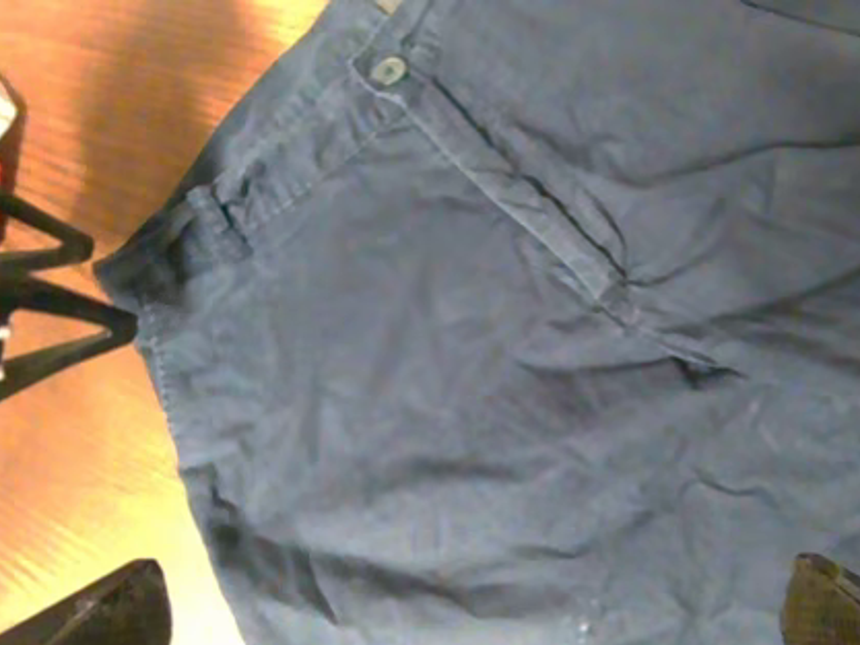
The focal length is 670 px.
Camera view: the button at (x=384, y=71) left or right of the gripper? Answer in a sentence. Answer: Measured against the claw, the button at (x=384, y=71) lies left.
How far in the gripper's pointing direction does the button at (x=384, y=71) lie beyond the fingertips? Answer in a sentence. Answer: Moving straight along its axis, the tool tip reaches the level of the button at (x=384, y=71) after 299 mm.
